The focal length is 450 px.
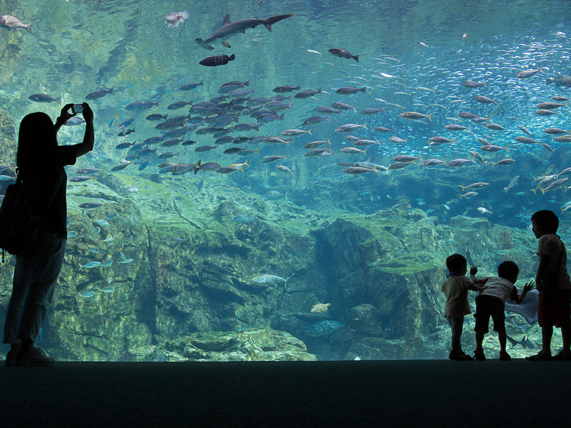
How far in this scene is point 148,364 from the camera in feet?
12.4

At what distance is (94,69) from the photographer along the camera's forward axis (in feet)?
98.7

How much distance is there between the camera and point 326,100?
35421 millimetres

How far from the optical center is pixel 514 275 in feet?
16.6

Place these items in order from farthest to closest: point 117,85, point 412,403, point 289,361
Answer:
point 117,85
point 289,361
point 412,403

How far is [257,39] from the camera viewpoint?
26979 millimetres

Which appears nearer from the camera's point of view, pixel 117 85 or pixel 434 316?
pixel 434 316

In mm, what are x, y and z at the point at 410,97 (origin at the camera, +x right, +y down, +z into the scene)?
(9571, -8943, 35416)

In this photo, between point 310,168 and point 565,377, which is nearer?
point 565,377

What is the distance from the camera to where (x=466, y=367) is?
341 centimetres

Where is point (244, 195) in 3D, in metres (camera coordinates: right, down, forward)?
(-3.08, -1.37, 33.14)

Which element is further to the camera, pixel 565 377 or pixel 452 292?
pixel 452 292

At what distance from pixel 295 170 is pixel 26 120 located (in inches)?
1446

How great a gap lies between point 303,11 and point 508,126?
21045mm

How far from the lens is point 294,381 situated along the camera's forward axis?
7.79ft

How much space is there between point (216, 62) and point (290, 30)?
62.5 ft

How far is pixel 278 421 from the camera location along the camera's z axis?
1.32 m

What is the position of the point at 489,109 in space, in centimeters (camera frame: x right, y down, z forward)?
(1433, -732, 3254)

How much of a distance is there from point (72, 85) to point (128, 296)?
19.1 m

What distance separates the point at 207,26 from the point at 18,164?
2617 cm

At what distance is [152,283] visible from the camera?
67.2ft

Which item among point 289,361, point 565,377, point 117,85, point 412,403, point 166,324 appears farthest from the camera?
point 117,85

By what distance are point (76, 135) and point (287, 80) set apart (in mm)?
14882
